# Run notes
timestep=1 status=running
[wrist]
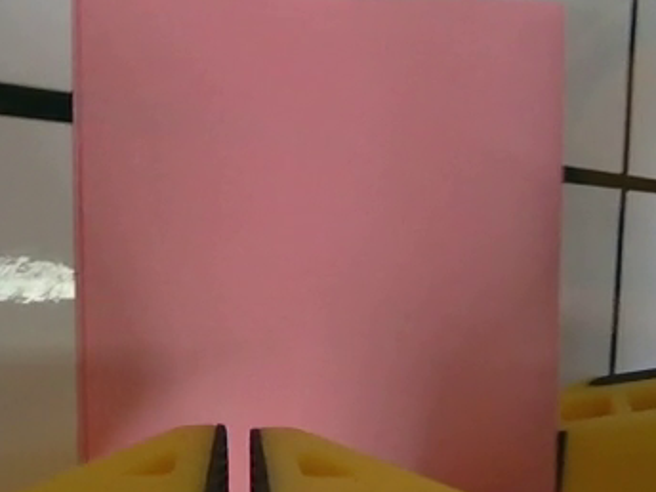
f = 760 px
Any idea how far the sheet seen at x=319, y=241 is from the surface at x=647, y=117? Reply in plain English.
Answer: In the real scene, the sheet seen at x=319, y=241 and the surface at x=647, y=117 are separated by 0.127 meters, point to point.
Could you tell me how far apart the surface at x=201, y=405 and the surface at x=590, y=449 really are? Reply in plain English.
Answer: Straight-line distance, the surface at x=201, y=405 to the surface at x=590, y=449: 0.082 meters.
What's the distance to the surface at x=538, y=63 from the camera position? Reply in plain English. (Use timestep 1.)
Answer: Judging by eye, the surface at x=538, y=63 is 0.151 meters from the camera.
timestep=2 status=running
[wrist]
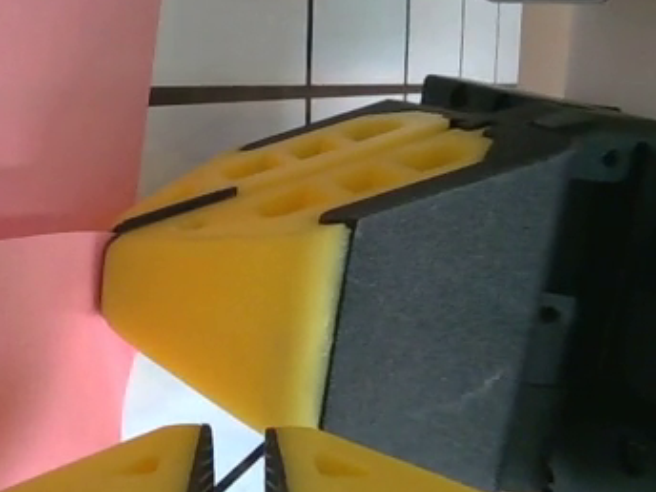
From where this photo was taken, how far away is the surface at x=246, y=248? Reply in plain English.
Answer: In this image, the depth of the surface at x=246, y=248 is roughly 0.106 meters.
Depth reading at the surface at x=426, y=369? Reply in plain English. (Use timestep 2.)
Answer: The surface at x=426, y=369 has a depth from the camera of 0.114 meters.
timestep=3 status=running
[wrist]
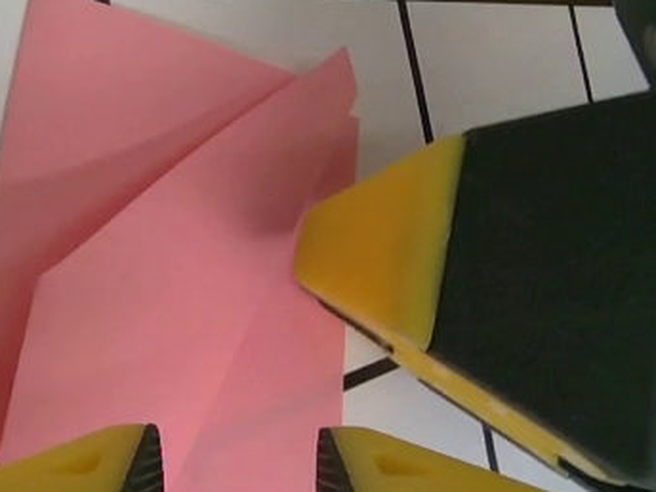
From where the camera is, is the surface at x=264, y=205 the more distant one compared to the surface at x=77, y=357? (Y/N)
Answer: Y.
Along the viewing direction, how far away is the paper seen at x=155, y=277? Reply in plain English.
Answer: The scene depth at the paper seen at x=155, y=277 is 0.156 meters.
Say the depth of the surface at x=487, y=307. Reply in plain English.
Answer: The distance between the lens and the surface at x=487, y=307 is 0.117 meters.
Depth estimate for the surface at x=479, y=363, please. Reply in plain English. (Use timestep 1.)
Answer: Looking through the camera, the surface at x=479, y=363 is about 0.146 meters away.
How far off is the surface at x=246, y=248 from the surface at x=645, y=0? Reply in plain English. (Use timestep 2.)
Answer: The real-world distance between the surface at x=645, y=0 and the surface at x=246, y=248 is approximately 0.092 meters.
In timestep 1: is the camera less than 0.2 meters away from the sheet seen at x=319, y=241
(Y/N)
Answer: Y.
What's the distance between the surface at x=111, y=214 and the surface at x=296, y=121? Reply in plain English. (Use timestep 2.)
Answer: The vector from the surface at x=111, y=214 to the surface at x=296, y=121 has a length of 0.087 meters.
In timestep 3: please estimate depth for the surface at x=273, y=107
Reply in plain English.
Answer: The distance from the camera to the surface at x=273, y=107 is 0.183 meters.
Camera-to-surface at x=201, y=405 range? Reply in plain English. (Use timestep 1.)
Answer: The surface at x=201, y=405 lies at roughly 0.110 meters from the camera.
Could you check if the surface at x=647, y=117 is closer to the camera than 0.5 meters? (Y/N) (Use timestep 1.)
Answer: Y.
